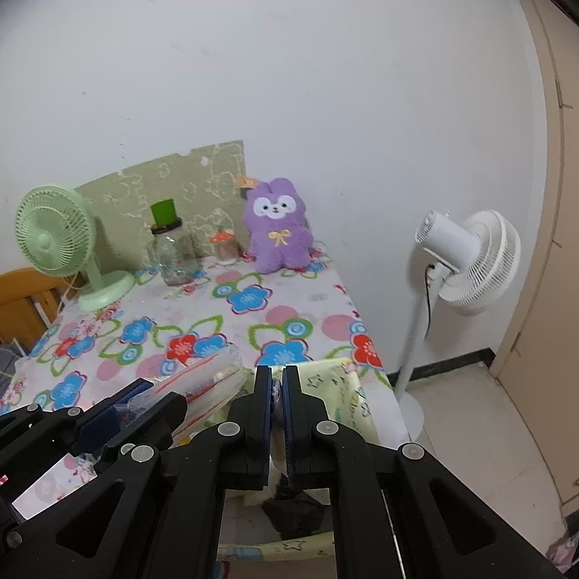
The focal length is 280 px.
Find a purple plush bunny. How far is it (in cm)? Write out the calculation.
Position in the image: (280, 238)
Edge pixels: (248, 230), (305, 220)
Size in the image = sqrt((305 - 248)^2 + (230 - 220)^2) = 58 px
Actual size ≈ 12.3 cm
Depth = focal length * actual size / size in the image = 280 * 12.3 / 58 = 59.4 cm
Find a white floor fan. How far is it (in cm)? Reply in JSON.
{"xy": [476, 254], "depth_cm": 51.4}
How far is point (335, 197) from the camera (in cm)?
63.9
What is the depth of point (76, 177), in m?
0.535
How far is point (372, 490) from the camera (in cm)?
5.2
